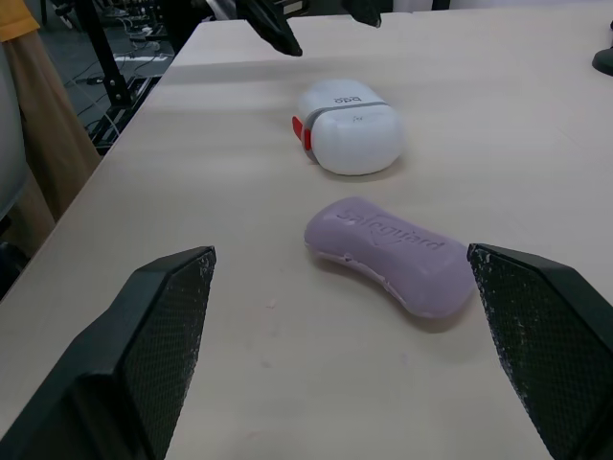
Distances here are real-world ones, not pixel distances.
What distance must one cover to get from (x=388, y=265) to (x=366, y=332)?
3.3 centimetres

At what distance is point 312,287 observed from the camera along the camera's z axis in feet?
0.643

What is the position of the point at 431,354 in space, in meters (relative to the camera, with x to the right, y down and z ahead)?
(0.054, 0.054, 0.164)

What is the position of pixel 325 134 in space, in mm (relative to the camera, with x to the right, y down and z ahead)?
(11, -67, 256)

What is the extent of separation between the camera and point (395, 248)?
17.4 cm

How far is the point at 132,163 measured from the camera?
0.991 ft

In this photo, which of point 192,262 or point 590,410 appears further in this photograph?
point 192,262

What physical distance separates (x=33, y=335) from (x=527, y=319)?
21.7 centimetres

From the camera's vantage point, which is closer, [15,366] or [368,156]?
[15,366]

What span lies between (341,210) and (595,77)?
1.203 feet

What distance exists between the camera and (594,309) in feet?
0.208

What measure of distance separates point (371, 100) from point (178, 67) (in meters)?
0.325

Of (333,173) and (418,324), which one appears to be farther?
(333,173)

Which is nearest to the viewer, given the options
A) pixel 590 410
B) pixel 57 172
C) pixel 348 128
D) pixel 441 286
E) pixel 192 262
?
pixel 590 410

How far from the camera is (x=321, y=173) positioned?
276 millimetres

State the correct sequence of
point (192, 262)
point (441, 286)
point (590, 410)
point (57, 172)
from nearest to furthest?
point (590, 410)
point (192, 262)
point (441, 286)
point (57, 172)

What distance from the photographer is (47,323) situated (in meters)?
0.191

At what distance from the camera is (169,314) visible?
70mm

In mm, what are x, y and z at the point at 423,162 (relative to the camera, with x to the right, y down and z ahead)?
(86, -52, 278)

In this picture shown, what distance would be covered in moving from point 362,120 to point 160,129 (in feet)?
0.653

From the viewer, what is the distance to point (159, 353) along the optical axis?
0.066 meters

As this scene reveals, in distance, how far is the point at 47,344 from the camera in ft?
0.593

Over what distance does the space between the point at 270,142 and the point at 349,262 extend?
164 mm
